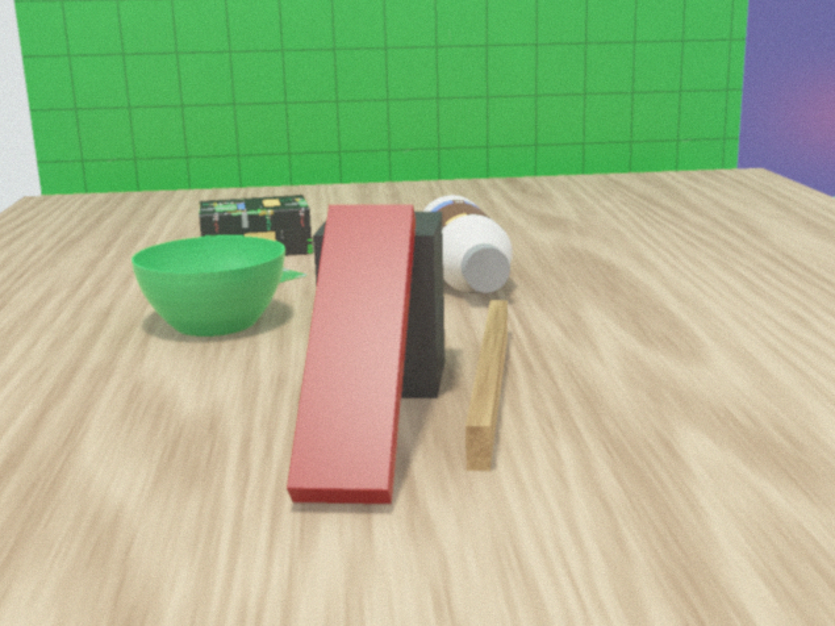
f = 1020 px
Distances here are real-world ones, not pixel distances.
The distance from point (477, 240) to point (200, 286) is 184 millimetres.
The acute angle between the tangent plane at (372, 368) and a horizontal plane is 37 deg.
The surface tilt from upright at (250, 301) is 26 deg.
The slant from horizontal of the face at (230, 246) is 82 deg.
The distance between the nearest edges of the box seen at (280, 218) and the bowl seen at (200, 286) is 113 millimetres.
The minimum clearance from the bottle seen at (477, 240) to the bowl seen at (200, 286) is 105 millimetres.
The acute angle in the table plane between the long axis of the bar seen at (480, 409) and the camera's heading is 8 deg.
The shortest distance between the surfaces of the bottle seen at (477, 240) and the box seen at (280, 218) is 93 millimetres.
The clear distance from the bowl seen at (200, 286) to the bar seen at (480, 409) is 131 millimetres.
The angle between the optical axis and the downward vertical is 72 deg.
